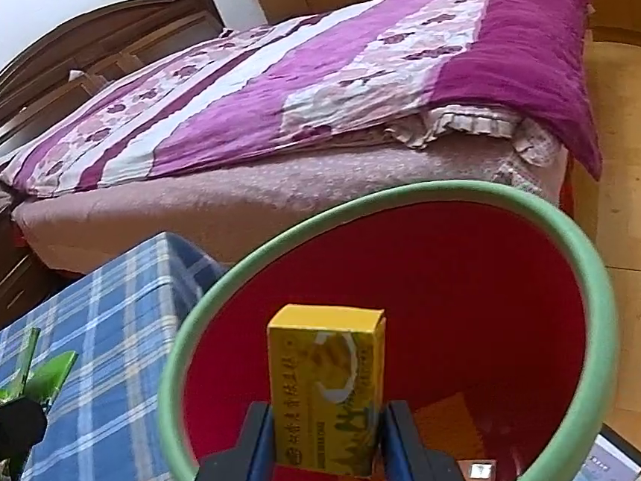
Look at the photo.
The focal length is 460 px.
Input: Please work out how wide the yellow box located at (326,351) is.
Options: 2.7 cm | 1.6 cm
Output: 2.7 cm
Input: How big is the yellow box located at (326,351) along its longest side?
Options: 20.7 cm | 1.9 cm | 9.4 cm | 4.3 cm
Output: 4.3 cm
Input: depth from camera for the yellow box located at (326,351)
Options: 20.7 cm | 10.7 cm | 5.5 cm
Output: 10.7 cm
